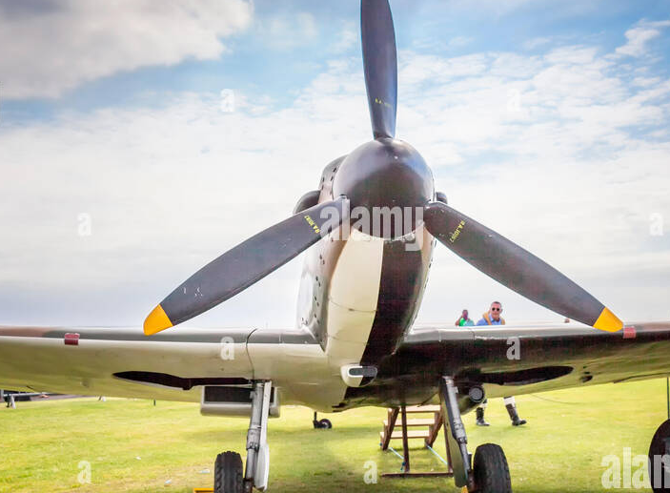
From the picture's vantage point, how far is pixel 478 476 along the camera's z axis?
664 cm

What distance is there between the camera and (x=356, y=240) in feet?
18.7

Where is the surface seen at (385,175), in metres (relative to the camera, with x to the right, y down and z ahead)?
(0.44, -0.60, 5.34)

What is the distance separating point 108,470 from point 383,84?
8280 mm

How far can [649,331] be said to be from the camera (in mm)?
6724

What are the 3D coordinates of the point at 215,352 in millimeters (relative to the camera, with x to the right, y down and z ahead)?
(-1262, 1137, 6737)

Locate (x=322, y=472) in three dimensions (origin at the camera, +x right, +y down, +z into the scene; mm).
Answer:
(-193, 3750, 10262)

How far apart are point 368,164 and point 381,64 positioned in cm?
119

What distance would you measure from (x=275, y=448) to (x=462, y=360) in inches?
291

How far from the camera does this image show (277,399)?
7.68 meters

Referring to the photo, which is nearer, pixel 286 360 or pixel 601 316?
pixel 601 316

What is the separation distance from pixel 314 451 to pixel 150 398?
16.8ft

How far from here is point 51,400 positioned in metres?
29.6

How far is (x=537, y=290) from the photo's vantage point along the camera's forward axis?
18.0 feet

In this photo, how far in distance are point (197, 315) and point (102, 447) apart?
9.60 m

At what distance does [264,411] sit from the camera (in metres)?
7.04

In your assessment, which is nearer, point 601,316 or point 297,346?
point 601,316

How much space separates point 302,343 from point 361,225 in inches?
71.7

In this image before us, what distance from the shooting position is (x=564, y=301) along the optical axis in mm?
5454

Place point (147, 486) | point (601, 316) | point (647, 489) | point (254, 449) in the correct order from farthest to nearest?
point (147, 486) > point (647, 489) > point (254, 449) > point (601, 316)

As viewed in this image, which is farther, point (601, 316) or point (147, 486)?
point (147, 486)

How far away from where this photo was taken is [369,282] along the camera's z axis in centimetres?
583

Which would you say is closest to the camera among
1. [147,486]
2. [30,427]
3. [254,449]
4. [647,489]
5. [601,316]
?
[601,316]
